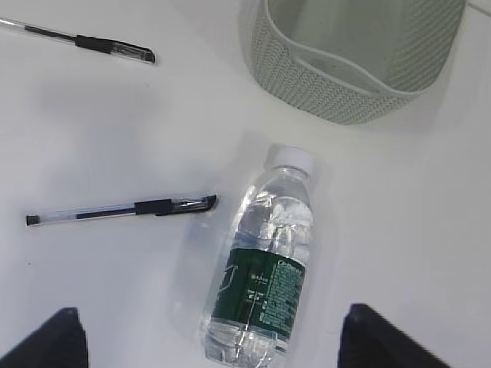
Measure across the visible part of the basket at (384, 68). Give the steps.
True size ≈ 15.3 cm
Edges: (252, 62), (445, 62)
Apparent size = 445 - 252 = 193 px
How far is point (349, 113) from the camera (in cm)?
41.6
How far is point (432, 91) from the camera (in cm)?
48.2
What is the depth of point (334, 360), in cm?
39.4
